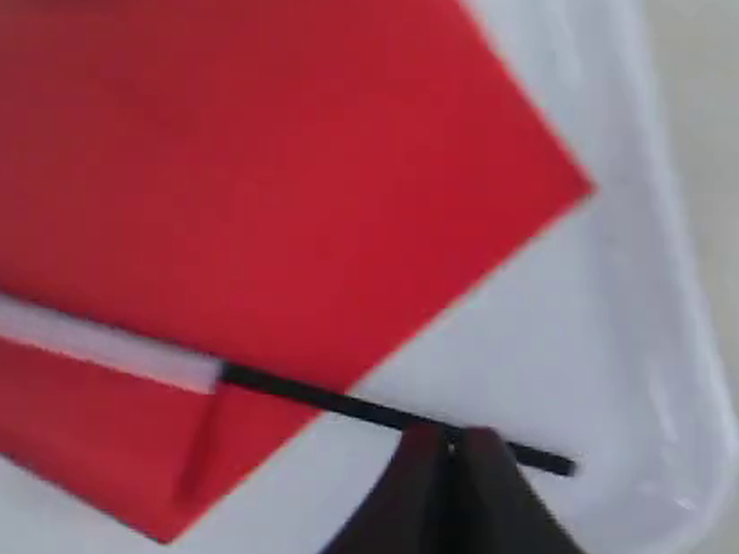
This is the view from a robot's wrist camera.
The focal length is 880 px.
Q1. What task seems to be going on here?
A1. The gripper seems to be picking up or placing a thin stick-like item in a white tray.

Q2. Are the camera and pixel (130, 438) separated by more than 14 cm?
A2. yes

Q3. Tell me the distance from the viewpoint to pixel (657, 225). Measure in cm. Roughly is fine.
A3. 26

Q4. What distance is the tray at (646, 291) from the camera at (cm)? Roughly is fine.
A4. 26

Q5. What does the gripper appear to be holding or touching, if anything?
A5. The dark gripper tip appears to be at a thin black stick, though it is unclear whether it is gripping it.

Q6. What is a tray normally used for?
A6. A tray is normally used for holding or carrying items.

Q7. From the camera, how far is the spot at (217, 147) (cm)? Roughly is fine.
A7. 24

